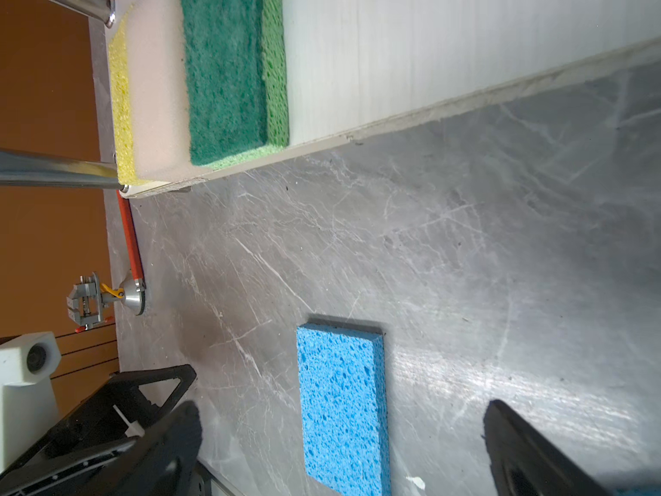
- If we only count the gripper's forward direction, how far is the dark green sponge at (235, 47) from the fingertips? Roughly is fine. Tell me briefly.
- Roughly 0.12 m ahead of the tips.
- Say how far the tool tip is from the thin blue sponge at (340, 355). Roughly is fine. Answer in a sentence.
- It's 0.13 m.
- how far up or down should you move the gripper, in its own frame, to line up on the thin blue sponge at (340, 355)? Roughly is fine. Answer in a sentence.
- Move 0.08 m down.
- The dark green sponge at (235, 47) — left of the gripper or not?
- yes
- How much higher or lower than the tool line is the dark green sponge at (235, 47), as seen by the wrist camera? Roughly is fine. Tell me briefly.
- About 0.11 m up.
